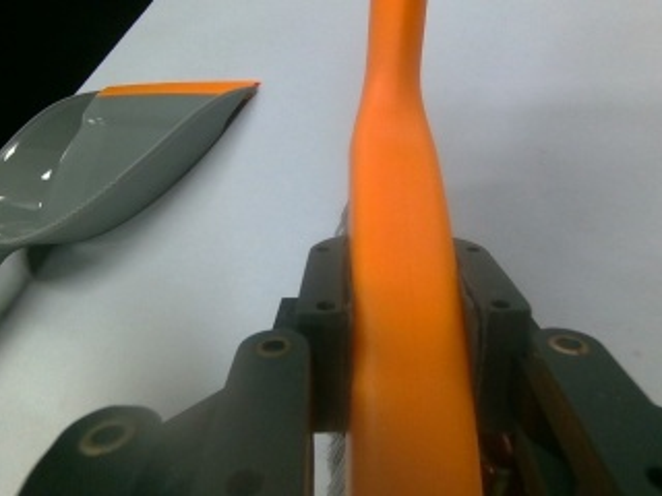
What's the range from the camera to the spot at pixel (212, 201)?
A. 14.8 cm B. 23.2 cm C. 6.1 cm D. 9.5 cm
B. 23.2 cm

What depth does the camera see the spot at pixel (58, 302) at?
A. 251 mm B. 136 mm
A. 251 mm

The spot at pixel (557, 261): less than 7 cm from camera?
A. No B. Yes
A. No

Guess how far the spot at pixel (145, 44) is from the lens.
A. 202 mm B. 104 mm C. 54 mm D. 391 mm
D. 391 mm

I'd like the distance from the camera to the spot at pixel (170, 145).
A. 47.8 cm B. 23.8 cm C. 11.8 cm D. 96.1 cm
B. 23.8 cm

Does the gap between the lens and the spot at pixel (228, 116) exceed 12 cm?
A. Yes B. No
A. Yes

